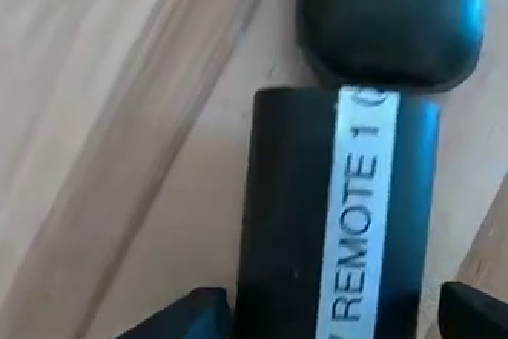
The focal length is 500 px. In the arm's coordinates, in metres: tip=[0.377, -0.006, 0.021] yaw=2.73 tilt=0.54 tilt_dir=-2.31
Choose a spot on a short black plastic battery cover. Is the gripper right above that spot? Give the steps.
Short black plastic battery cover: at (335, 241)
Where the gripper would land: (336, 308)
Gap right in the image ≈ -0.005 m
Gap up in the image ≈ 0.012 m
Image right, in the arm's axes = (cos(yaw), sin(yaw)) = (cos(2.73), sin(2.73)) = (-0.916, 0.400)
Image up, in the arm's axes = (-sin(yaw), cos(yaw)) = (-0.400, -0.916)
Move = gap right × image right + gap up × image up = -0.005 × (-0.916, 0.400) + 0.012 × (-0.400, -0.916) = (0.000, -0.013) m
Goal = tip + move = (0.377, -0.006) + (0.000, -0.013) = (0.377, -0.019) m
Length of the move = √(0.000² + (-0.013)²) = 0.013 m
Lined up (within 0.02 m)? 0.013 < 0.02, so yes
